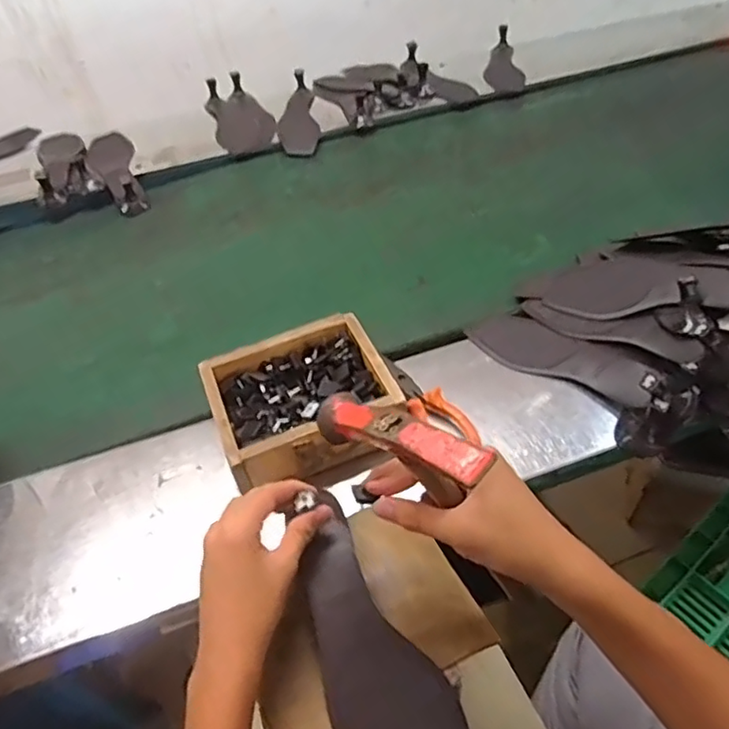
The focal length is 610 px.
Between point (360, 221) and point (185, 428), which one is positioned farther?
point (360, 221)

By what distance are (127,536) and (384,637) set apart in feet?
0.924

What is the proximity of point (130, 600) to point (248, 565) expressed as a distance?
0.187 meters

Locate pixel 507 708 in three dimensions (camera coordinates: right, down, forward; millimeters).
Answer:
(132, 318, 560)

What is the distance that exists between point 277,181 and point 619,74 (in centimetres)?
66.3

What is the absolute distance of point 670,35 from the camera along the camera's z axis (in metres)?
1.327

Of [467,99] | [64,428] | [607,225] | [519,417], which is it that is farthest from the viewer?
[467,99]

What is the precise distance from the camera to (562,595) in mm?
387

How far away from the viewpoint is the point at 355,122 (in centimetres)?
110.0

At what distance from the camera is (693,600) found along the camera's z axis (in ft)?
2.338

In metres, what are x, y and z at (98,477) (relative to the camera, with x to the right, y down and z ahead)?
(-0.280, 0.119, 0.635)

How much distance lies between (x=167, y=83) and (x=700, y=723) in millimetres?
1956

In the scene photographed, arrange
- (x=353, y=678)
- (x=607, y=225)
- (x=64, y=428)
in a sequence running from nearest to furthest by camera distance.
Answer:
(x=353, y=678) < (x=64, y=428) < (x=607, y=225)

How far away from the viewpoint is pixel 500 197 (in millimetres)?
964

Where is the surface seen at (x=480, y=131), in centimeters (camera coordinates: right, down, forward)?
(21.1, -42.5, 110.2)

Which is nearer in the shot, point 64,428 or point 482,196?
point 64,428

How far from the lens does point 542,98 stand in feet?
3.788

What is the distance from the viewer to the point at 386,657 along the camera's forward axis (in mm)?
440

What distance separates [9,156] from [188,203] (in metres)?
0.363

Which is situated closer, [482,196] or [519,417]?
[519,417]

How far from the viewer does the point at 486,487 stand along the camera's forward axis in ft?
1.278

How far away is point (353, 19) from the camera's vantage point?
70.78 inches

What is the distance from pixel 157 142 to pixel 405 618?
97.5cm
